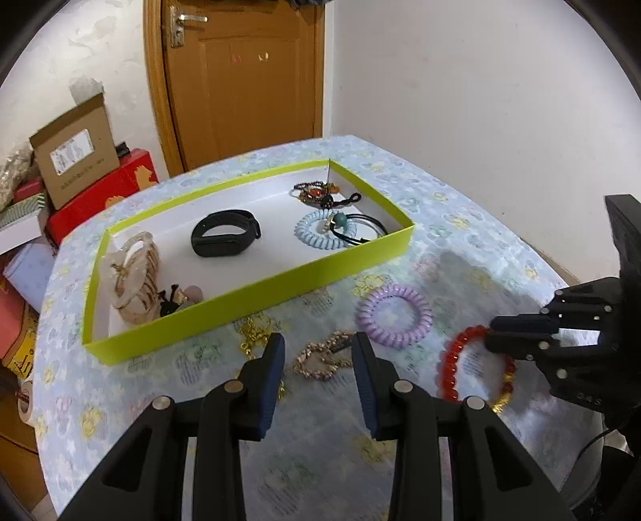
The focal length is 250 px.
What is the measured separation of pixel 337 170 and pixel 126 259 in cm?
24.1

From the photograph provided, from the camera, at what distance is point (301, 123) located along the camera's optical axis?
113.9cm

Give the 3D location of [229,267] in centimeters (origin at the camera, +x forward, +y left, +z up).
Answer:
(19.7, 7.3, 0.6)

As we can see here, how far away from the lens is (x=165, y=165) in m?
0.743

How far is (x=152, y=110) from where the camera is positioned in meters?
0.568

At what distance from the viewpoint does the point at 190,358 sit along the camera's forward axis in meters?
0.144

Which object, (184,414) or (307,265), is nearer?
(184,414)

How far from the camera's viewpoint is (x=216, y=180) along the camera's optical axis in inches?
12.29

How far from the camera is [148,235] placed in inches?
7.04

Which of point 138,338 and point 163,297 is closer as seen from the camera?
point 138,338

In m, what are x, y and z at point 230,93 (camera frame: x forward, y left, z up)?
(0.742, 0.344, 0.727)

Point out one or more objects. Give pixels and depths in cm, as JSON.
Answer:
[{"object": "small gold brooch", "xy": [322, 356], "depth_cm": 15.0}, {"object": "green tray", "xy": [248, 292], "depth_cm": 15.1}]

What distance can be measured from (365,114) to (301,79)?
0.403 m

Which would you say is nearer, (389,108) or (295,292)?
(295,292)

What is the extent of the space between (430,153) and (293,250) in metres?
1.181

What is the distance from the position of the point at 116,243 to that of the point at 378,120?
132.2 centimetres

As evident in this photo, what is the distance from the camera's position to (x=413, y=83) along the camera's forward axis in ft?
2.774

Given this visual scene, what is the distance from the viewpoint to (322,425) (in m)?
0.121
